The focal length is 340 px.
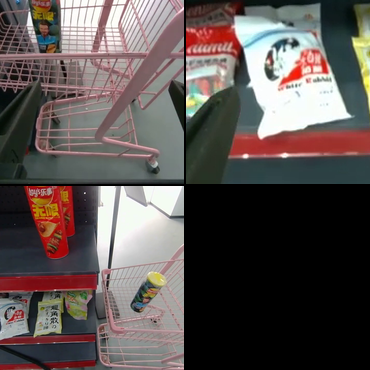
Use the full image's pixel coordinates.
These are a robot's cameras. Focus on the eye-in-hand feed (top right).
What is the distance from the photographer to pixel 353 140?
0.46 m

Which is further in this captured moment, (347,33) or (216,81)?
(347,33)

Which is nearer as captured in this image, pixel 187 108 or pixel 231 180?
pixel 187 108

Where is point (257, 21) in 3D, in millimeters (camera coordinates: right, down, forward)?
(-27, -105, 536)

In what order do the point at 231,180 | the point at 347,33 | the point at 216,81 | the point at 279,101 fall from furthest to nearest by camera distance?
the point at 231,180
the point at 347,33
the point at 216,81
the point at 279,101

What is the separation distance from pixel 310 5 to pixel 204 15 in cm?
18.6

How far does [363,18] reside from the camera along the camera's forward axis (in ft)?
1.93

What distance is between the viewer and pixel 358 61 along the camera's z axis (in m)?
0.54

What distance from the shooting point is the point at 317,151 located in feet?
1.57

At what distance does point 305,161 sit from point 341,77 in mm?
374

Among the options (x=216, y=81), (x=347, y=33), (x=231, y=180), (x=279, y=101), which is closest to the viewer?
(x=279, y=101)

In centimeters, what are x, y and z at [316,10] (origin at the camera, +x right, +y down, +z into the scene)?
(7.1, -14.5, 62.6)

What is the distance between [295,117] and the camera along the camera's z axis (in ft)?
1.51

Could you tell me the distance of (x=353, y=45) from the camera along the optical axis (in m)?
0.55

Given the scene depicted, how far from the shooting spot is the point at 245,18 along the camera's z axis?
540 millimetres

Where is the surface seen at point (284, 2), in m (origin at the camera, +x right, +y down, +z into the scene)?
(0.015, -0.163, 0.651)

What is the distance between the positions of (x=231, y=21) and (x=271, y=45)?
0.16 metres

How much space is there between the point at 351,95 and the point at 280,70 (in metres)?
0.11

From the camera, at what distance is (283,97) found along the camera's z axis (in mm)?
472

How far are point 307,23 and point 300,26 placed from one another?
0.02 m

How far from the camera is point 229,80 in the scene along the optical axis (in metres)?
0.55

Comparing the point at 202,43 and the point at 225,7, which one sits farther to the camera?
the point at 225,7

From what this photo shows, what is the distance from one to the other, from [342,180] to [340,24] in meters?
0.38
